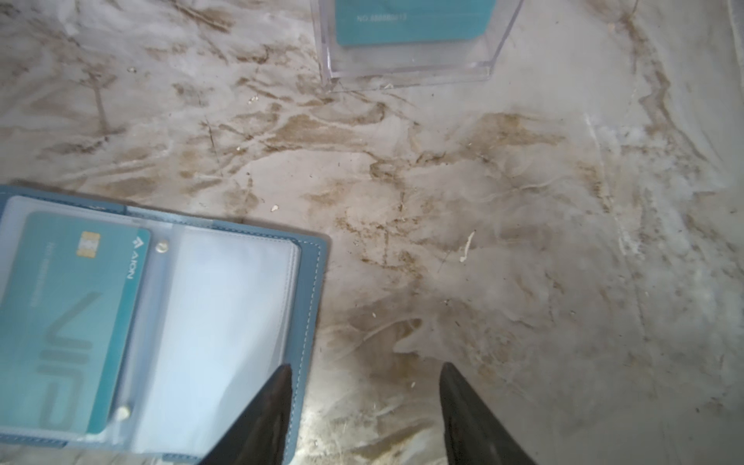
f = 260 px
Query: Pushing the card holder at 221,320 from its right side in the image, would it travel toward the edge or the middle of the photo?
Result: the edge
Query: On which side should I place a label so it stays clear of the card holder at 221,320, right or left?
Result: right
